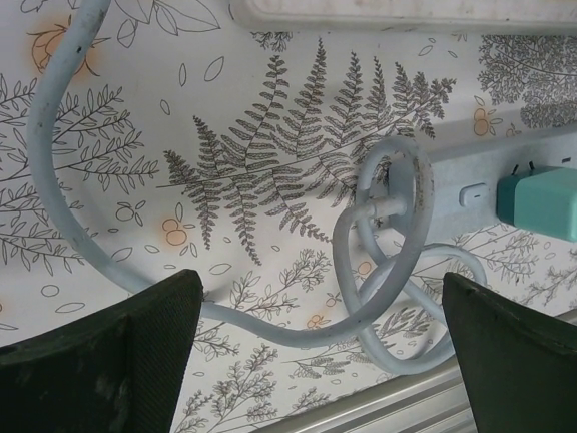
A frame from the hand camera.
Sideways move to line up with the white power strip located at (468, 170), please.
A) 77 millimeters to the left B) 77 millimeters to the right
B)
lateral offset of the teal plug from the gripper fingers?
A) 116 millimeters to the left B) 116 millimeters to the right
B)
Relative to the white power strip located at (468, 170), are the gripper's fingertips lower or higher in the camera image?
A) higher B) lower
B)
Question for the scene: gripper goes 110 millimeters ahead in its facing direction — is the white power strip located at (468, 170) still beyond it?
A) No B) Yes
A)
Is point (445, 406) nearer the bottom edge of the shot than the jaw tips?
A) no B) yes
B)
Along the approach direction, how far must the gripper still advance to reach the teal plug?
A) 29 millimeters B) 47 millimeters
B)
